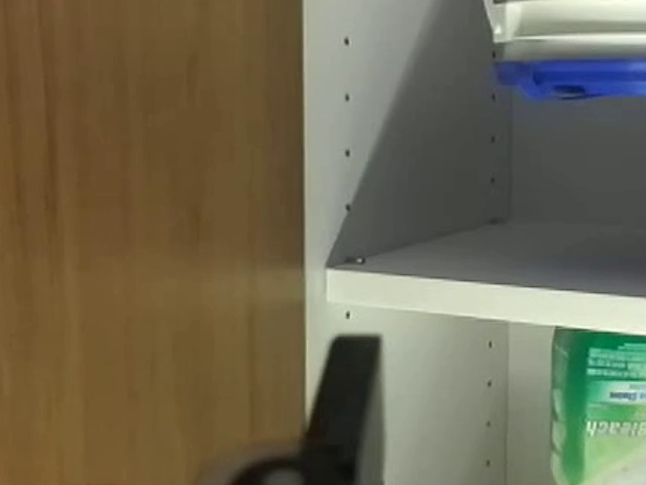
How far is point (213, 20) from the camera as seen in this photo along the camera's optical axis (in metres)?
0.55

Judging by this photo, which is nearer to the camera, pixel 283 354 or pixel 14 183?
pixel 14 183

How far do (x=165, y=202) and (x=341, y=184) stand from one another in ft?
0.45

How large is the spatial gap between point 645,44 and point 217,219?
0.768ft

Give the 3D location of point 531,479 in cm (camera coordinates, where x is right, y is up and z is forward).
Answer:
(15.5, -17.6, 80.3)

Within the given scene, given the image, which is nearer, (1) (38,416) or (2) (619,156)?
(1) (38,416)

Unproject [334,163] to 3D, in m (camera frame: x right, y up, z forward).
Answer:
(0.007, 0.045, 0.635)

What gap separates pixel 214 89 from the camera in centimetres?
55.5

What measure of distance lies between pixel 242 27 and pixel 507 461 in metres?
0.41

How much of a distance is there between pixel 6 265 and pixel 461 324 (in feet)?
1.15

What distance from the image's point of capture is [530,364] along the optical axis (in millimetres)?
788

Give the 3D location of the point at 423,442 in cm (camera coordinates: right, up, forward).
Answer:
(6.7, -13.1, 71.7)

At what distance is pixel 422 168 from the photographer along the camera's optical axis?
71.1 centimetres

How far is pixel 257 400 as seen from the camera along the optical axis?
60.1cm

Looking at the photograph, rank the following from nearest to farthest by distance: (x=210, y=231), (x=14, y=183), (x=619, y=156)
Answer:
(x=14, y=183), (x=210, y=231), (x=619, y=156)

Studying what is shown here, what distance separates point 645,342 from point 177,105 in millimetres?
283

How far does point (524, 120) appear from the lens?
0.83 m

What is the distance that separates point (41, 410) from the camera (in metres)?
0.49

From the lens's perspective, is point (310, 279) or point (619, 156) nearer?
point (310, 279)

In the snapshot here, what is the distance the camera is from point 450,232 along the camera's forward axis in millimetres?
751

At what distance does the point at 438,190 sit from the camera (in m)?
0.73

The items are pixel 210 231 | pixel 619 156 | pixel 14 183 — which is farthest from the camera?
pixel 619 156

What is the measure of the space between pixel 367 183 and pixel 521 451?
0.874 ft
